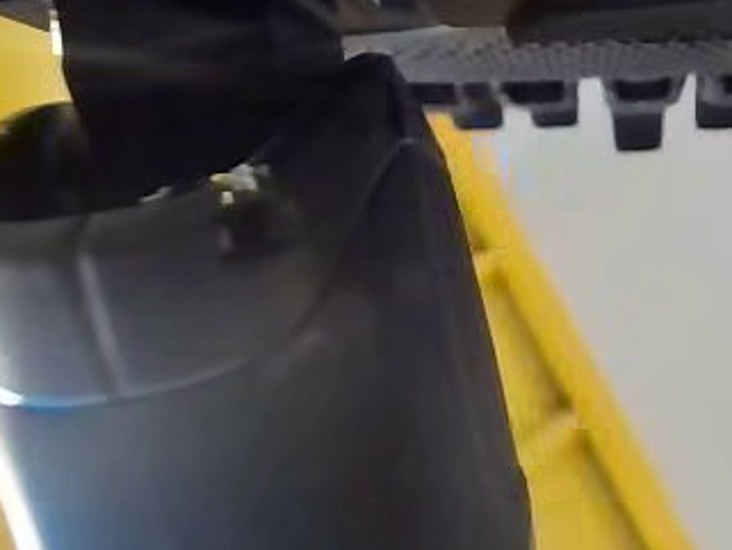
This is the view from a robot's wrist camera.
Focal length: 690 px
What is the distance between the spot at column 354, row 345 and the spot at column 356, row 83, measured point to point? Use mm.
23 millimeters

How far apart, point to point, are the spot at column 470, row 334 and the spot at column 251, row 240?
a) 25 millimeters
b) 42 millimeters
c) 68 millimeters
d) 112 millimeters
a

If I drew a straight line from the spot at column 719, row 42 to the spot at column 181, row 398, how long would it be?
a) 61 millimeters
b) 40 millimeters
a

Compute the depth of the spot at column 354, row 345 in camera coordinates.
a) 33 millimeters
b) 58 millimeters
c) 102 millimeters
b

Could you estimate how far the spot at column 470, row 334 is from the camera?
a) 68 millimeters
b) 117 millimeters
c) 40 millimeters
a

Guess how far the spot at column 251, row 240 is from the lens.
a) 77 millimeters
b) 24 millimeters
c) 52 millimeters
d) 36 millimeters
c

What distance separates the spot at column 315, row 96 from the camera?
a) 61 millimeters
b) 228 millimeters
c) 118 millimeters
a

